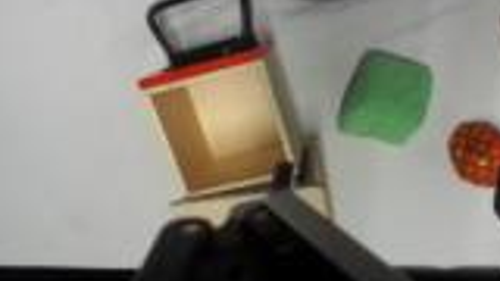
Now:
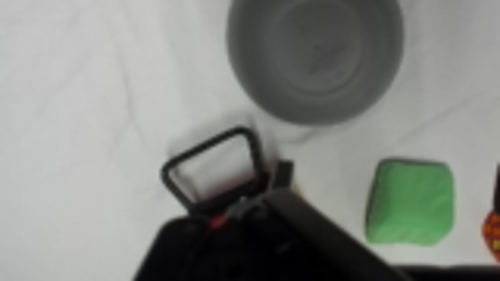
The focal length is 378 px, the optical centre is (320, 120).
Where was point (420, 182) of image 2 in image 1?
[400, 76]
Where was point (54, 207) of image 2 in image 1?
[32, 36]
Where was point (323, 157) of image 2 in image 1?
[311, 36]
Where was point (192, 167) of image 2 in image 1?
[179, 20]
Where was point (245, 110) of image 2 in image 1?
out of view
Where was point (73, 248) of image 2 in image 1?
[46, 83]
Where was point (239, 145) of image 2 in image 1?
[230, 6]
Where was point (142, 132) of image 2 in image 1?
out of view
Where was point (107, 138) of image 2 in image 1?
out of view
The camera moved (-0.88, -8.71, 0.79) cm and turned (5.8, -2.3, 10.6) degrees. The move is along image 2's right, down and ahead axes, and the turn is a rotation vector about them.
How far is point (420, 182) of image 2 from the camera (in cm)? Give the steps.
Same point in image 1: (400, 76)
Lens distortion: small
With the camera's turn undone = (400, 76) rotated by (-5.8, 2.3, -10.6) degrees = (409, 99)
Shift in y = 99 − 182 = -83 px
Pixels from centre = 99 − 120 = -21 px
Depth = (focal length × move down − pixels from centre × move ahead) ÷ shift = (378 × (-8.71) − (-21) × 0.79) ÷ (-83) = (-3292.38 − (-16.59)) ÷ (-83) = -3275.79 ÷ (-83) = 39.5 cm
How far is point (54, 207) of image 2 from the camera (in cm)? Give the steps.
Same point in image 1: (32, 36)
Lens distortion: small
With the camera's turn undone = (32, 36) rotated by (-5.8, 2.3, -10.6) degrees = (51, 128)
Shift in y = 128 − 207 = -79 px
Pixels from centre = 128 − 120 = 8 px
Depth = (focal length × move down − pixels from centre × move ahead) ÷ shift = (378 × (-8.71) − 8 × 0.79) ÷ (-79) = (-3292.38 − 6.32) ÷ (-79) = -3298.7 ÷ (-79) = 41.8 cm
